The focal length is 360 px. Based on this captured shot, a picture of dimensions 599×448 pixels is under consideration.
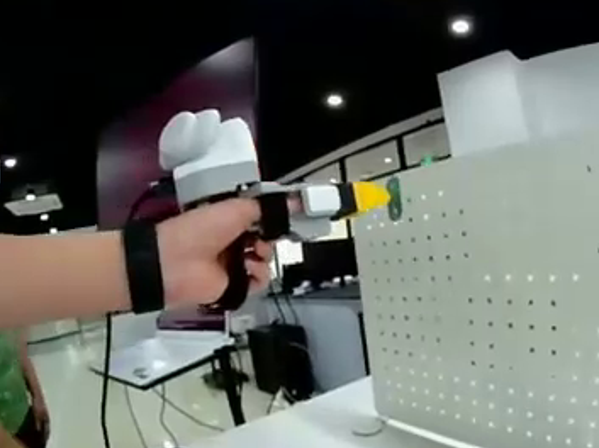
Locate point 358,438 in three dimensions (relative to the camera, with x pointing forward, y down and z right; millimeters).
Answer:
(456, 315, 79)

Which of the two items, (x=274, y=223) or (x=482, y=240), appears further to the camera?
(x=482, y=240)

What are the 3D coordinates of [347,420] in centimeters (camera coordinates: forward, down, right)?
(52.8, 32.3, 7.1)

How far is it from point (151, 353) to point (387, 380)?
0.574 meters

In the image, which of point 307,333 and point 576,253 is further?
point 307,333

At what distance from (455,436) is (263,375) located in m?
2.590

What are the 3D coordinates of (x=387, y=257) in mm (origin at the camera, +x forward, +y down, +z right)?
(480, 45, 121)

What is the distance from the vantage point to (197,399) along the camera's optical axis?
277.6 cm

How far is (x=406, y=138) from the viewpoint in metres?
4.056

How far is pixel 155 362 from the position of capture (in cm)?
70.2

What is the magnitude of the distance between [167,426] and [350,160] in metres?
3.916

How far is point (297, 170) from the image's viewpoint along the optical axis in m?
5.656

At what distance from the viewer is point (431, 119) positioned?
372.9 centimetres

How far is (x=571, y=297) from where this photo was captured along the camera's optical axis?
264 mm

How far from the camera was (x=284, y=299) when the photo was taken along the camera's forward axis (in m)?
2.862

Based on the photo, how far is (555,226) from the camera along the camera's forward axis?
281mm

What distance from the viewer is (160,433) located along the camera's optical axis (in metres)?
2.170

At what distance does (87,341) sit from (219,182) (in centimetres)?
592.8

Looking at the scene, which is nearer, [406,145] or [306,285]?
[306,285]

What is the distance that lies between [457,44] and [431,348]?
3.281m

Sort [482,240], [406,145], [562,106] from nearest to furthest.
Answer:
[482,240] → [562,106] → [406,145]

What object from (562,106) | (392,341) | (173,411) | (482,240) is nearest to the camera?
(482,240)

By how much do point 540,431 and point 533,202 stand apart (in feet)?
0.833
